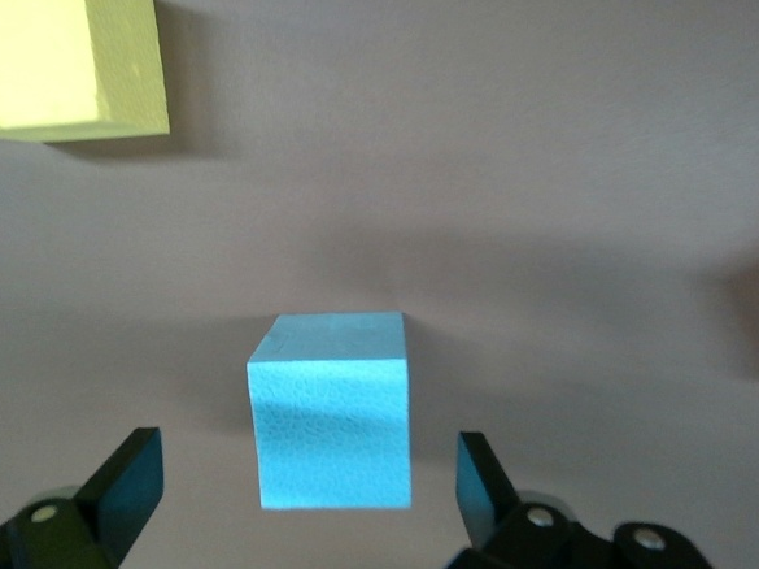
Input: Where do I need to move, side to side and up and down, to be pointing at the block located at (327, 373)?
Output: 0.004 m to the right, 0.017 m up.
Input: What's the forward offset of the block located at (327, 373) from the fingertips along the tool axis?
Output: 0.019 m.
